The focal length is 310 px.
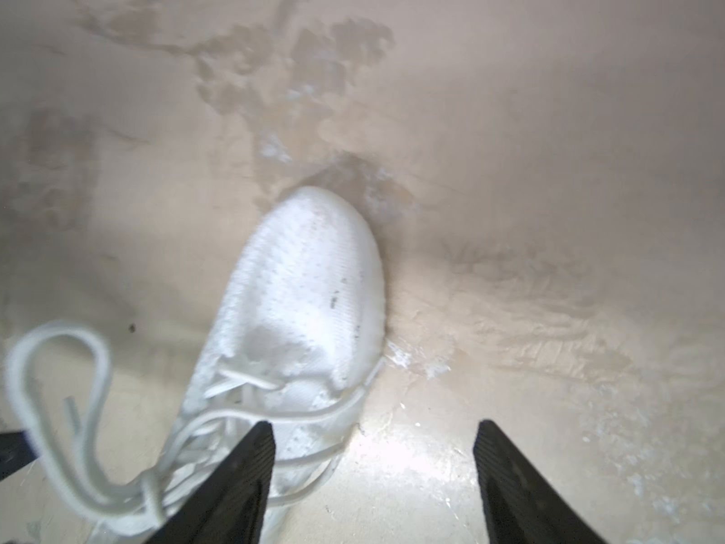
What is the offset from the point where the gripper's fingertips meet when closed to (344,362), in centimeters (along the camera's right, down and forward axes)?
(-1.2, -0.6, 6.2)

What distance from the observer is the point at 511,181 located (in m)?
0.153

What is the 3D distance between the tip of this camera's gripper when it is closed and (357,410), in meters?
0.083

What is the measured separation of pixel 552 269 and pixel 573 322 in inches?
1.03

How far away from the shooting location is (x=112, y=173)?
22.2 cm

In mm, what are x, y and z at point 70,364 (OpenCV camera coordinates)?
(-220, 65, 241)

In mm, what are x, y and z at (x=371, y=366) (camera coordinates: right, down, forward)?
(5, 47, 164)

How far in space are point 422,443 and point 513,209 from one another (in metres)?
0.129

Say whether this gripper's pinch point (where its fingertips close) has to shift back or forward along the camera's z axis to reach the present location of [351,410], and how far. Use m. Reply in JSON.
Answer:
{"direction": "forward", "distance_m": 0.073}

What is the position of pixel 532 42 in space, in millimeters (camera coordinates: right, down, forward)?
(85, -107, 148)

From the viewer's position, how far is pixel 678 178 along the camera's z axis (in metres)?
0.134

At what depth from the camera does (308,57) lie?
7.06 inches

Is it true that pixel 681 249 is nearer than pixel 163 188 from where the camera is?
Yes

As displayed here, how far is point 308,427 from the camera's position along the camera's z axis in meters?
0.160

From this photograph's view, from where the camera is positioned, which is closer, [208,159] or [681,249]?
[681,249]

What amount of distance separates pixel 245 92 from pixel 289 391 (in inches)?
6.61

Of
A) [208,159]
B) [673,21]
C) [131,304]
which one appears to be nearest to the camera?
[673,21]

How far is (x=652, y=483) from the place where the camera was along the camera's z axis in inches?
5.62

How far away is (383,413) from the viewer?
0.583ft

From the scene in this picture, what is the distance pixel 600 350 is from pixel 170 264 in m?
0.258

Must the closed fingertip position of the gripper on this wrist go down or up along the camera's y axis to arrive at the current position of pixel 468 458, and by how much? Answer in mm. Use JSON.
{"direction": "down", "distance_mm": 46}

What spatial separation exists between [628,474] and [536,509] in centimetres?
13.5

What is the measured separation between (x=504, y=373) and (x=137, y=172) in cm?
26.2

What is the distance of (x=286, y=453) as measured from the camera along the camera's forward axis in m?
0.163

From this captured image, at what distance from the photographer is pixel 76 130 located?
0.229 meters

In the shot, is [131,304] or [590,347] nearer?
[590,347]

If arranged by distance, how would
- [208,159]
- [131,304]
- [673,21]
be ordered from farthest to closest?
[131,304] → [208,159] → [673,21]
